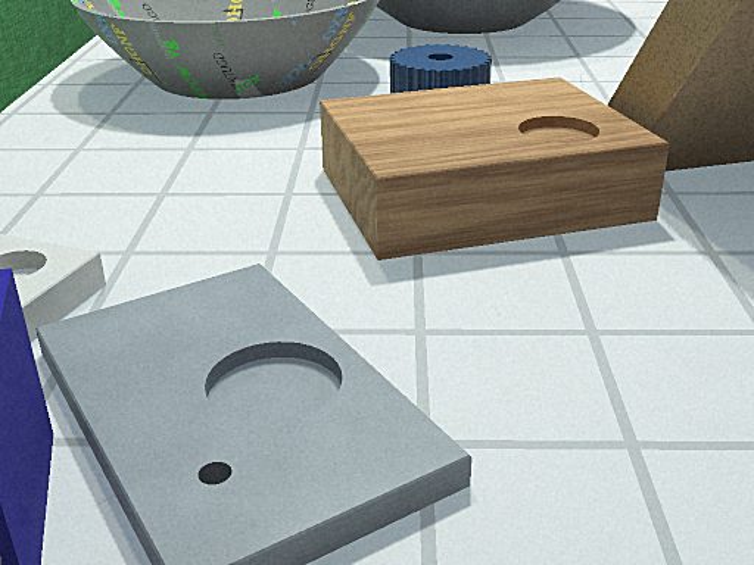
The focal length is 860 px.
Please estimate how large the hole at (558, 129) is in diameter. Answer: 0.03 meters.
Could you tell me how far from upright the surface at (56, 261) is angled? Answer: 90 degrees.
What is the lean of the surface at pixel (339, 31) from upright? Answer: 35 degrees.
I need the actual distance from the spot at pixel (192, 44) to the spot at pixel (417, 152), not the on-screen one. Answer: 0.16 meters.
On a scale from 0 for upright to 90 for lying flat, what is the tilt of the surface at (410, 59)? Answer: 89 degrees.
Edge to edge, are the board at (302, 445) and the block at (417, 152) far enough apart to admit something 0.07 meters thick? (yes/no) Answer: No.
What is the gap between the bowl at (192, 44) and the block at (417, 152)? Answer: 0.07 meters.
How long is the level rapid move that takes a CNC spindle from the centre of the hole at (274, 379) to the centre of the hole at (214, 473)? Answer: 0.04 meters.
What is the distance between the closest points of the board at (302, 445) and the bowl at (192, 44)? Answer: 0.17 meters.
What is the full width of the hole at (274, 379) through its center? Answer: 0.03 meters.
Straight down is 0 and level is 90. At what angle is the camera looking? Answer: 60 degrees.
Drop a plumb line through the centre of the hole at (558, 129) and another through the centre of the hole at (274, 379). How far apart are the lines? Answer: 0.15 meters.
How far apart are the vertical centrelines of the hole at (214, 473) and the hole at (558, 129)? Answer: 0.19 meters.
